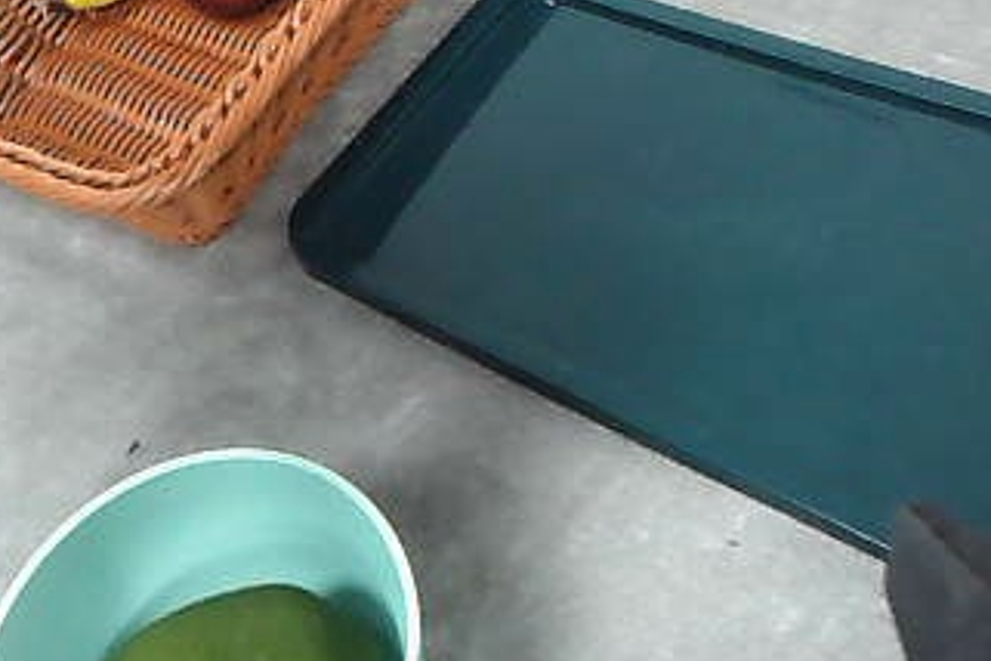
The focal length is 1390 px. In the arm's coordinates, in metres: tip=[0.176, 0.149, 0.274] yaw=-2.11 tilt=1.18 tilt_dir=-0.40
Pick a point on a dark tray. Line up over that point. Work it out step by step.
Dark tray: at (770, 254)
Spot straight below the gripper: below the image
Offset right in the image ≈ 0.054 m
Offset up in the image ≈ 0.239 m
Image right, in the arm's axes = (cos(yaw), sin(yaw)) = (cos(-2.11), sin(-2.11)) = (-0.513, -0.858)
Image up, in the arm's axes = (-sin(yaw), cos(yaw)) = (0.858, -0.513)
Move = offset right × image right + offset up × image up = 0.054 × (-0.513, -0.858) + 0.239 × (0.858, -0.513) = (0.177, -0.169) m
Target = tip + move = (0.176, 0.149) + (0.177, -0.169) = (0.353, -0.020) m
Distance to move = √(0.177² + (-0.169)²) = 0.245 m
Lined up already (within 0.02 m)? 0.245 ≥ 0.02, so no
